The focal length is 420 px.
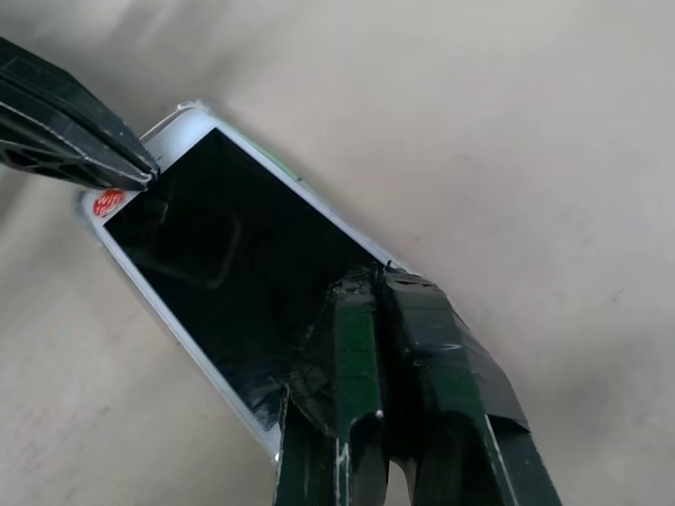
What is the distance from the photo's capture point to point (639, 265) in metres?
0.107

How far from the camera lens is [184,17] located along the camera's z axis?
0.539 ft

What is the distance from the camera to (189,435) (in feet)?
0.347

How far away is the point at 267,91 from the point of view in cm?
14.5

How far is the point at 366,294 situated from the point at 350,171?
6.2 centimetres

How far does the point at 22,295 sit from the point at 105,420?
0.172ft

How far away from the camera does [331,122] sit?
0.449ft

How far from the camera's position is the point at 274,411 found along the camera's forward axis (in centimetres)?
10.0

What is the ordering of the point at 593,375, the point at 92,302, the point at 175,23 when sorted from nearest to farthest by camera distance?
the point at 593,375 < the point at 92,302 < the point at 175,23

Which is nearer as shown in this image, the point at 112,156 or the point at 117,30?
the point at 112,156

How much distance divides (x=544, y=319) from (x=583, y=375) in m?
0.015

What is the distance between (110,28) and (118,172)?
86mm

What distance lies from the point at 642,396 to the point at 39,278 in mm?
173

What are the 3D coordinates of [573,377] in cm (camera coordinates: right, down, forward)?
(5.8, 3.0, 9.9)

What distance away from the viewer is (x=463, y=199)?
12.0 cm

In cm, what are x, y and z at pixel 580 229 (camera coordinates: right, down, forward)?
(6.8, -0.6, 11.3)

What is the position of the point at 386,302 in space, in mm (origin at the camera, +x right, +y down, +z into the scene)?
(10, 9, 75)

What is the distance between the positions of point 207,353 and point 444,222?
7.5cm

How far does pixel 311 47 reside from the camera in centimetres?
14.8

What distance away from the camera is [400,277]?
8.4 cm

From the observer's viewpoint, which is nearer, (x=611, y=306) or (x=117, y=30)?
(x=611, y=306)

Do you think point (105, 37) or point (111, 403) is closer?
point (111, 403)

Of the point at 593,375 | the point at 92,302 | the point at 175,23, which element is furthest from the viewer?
the point at 175,23
